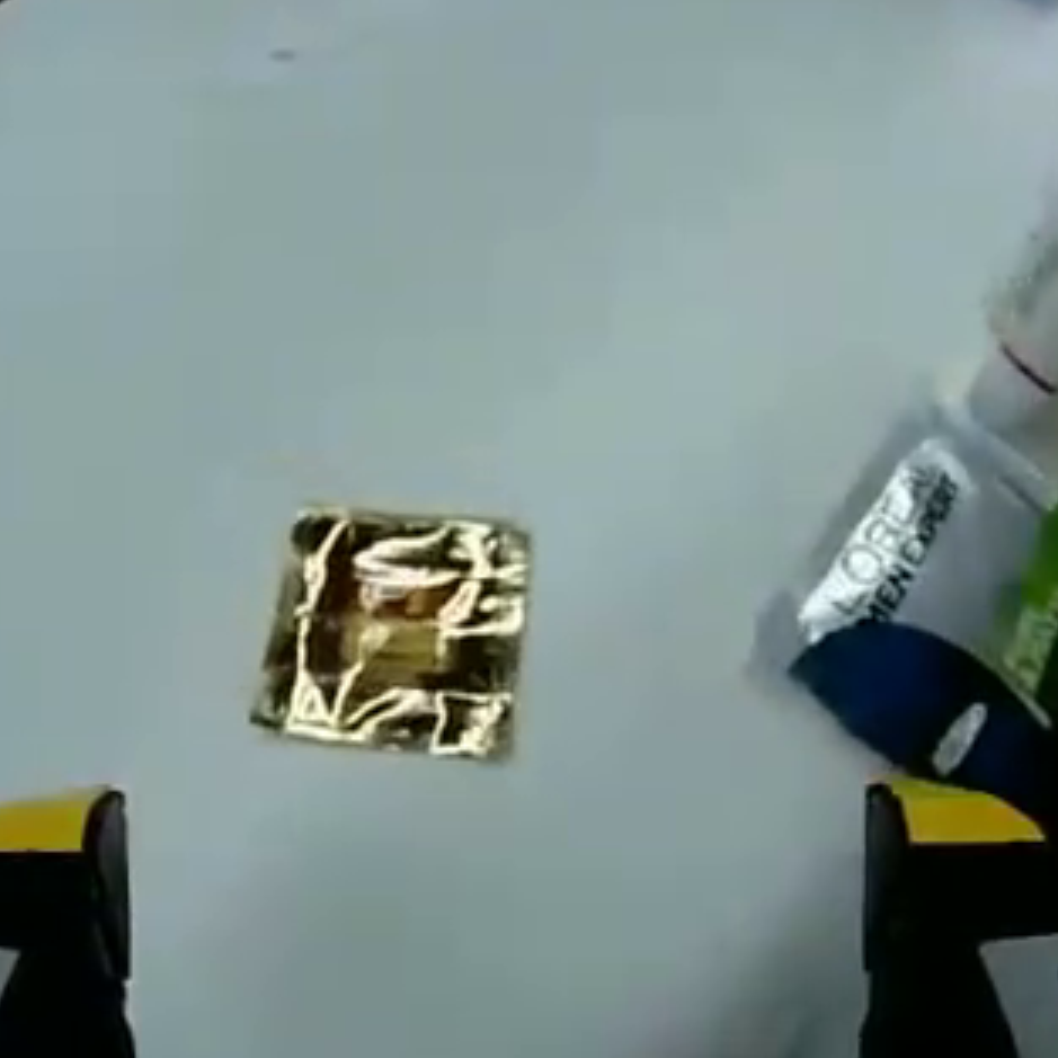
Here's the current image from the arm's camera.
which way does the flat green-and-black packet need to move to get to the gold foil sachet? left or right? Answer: Left.
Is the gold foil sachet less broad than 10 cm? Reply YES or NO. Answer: YES.
